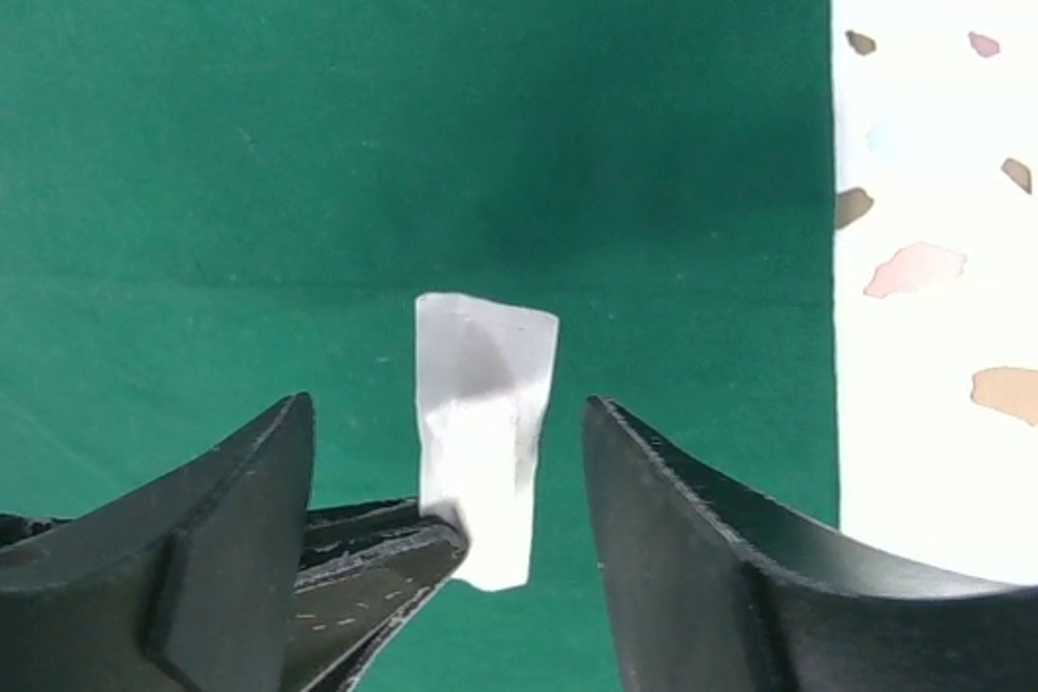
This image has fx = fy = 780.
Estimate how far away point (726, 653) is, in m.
0.07
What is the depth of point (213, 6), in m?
0.21
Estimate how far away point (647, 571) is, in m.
0.10
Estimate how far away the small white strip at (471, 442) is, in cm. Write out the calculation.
True size ≈ 2.2 cm
Edges: (419, 442), (539, 442)
Apparent size = 539 - 419 = 120 px
Distance = focal length × true size / apparent size = 780 × 2.2 / 120 = 14.3 cm
